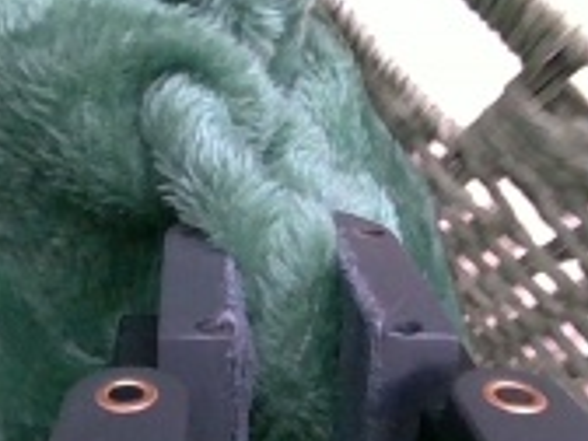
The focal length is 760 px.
Question: Is it more than 20 centimetres from the camera to the basket wall at (586, 211)?
Answer: no

Question: Determine the distance from the basket wall at (586, 211) to the spot at pixel (47, 169). I need it in cm. Reply in plain English.
Answer: The basket wall at (586, 211) and the spot at pixel (47, 169) are 11.3 centimetres apart.

Question: Assess if the spot at pixel (47, 169) is at a larger distance from the camera than the spot at pixel (397, 337).
Answer: yes

Question: please estimate depth for the spot at pixel (488, 330)
I need it in cm. Reply in plain English.
Answer: Seen from the camera, the spot at pixel (488, 330) lies at a depth of 22.1 centimetres.

Question: Give me the range from the camera to the spot at pixel (537, 428). I need it in cm. Reply in plain English.
Answer: The spot at pixel (537, 428) sits 7.0 centimetres from the camera.

